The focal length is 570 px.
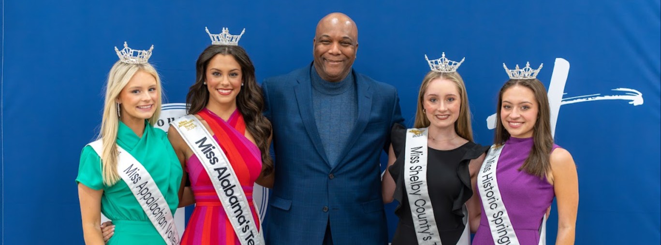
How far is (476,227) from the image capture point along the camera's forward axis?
8.86 ft

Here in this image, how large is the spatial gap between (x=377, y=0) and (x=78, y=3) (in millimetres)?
1647

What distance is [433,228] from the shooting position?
2529mm

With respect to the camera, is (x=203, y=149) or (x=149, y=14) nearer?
(x=203, y=149)

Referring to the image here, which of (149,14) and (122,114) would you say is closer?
(122,114)

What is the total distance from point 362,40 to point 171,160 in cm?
130

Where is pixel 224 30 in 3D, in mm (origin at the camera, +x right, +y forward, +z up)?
(-495, 2656, 426)

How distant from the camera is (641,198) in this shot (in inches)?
126

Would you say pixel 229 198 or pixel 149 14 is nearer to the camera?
pixel 229 198

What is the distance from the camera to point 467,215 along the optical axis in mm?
2607

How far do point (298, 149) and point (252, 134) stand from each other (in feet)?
0.72

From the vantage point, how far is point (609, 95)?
10.4 feet

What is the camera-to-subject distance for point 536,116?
242cm

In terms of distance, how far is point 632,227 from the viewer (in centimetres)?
321

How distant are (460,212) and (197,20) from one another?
1746mm

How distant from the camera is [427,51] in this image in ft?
10.4

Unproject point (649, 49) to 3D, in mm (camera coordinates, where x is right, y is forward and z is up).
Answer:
(1760, 3154, 402)

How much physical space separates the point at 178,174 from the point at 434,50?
1568 mm

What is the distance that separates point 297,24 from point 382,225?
1199 millimetres

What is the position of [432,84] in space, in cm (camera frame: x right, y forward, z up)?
(46, 258, 17)

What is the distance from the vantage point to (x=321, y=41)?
2.70 meters
